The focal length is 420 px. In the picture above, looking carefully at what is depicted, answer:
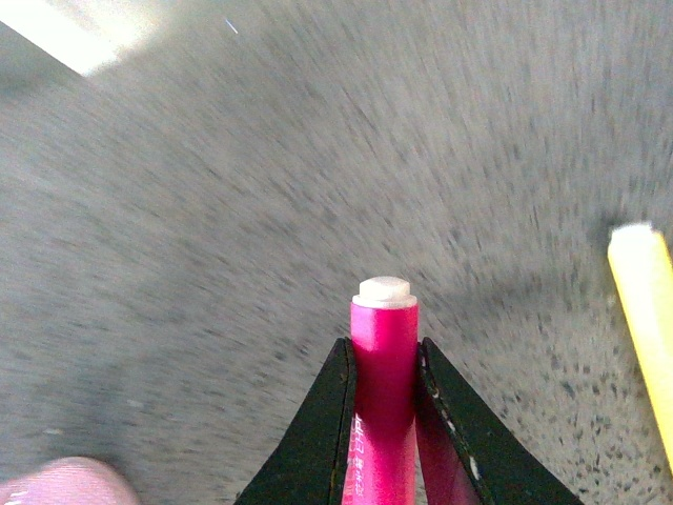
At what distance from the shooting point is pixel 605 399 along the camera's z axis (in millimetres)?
148

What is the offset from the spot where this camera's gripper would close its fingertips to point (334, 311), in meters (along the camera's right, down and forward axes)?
(-0.009, 0.002, 0.093)

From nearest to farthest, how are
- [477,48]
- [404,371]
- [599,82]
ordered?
[404,371] → [599,82] → [477,48]

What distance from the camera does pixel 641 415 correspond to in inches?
5.65

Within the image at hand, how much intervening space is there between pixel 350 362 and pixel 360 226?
11.7 centimetres

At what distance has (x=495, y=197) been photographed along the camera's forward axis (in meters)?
0.180

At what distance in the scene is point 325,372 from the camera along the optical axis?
0.086m

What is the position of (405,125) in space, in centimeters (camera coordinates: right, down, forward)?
(3.3, -6.4, 20.4)

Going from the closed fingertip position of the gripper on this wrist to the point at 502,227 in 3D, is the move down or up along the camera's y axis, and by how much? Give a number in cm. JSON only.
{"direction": "up", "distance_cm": 3.5}

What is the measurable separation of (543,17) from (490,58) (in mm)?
29

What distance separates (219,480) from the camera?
19.2 centimetres

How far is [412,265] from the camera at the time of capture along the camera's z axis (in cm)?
18.5

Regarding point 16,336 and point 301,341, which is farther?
point 16,336

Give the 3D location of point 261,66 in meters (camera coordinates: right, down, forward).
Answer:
(-0.045, -0.114, 0.248)

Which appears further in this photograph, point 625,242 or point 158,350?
point 158,350

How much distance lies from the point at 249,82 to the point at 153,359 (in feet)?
0.548

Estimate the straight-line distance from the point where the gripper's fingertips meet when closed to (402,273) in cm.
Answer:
9.0

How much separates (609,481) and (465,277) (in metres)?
0.086

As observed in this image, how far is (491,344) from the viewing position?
6.53 inches

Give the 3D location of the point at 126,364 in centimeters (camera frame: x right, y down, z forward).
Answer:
(-11.5, 5.8, 22.7)

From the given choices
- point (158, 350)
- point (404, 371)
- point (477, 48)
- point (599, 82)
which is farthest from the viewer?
point (158, 350)

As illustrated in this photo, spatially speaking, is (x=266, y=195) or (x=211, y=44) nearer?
(x=266, y=195)

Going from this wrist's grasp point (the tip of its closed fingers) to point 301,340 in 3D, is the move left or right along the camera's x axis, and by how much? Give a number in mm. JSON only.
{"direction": "left", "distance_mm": 24}

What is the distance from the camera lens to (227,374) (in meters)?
0.204

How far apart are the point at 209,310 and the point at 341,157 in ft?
0.341

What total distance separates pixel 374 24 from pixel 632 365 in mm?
202

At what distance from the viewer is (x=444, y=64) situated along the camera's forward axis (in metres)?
0.205
